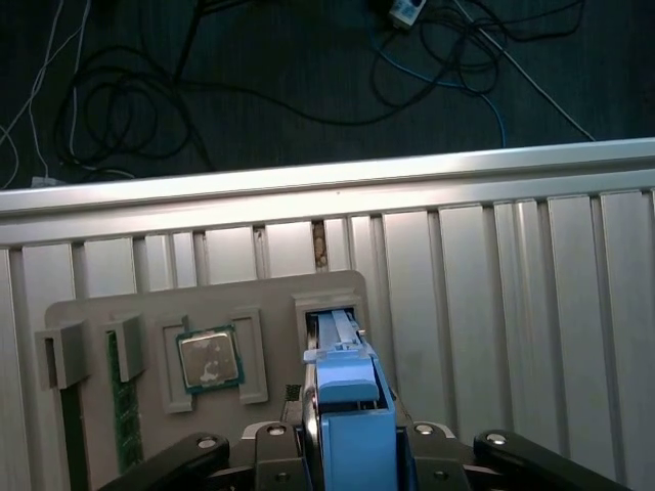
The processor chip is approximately 3.4cm in width.
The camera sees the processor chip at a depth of 25.1cm.
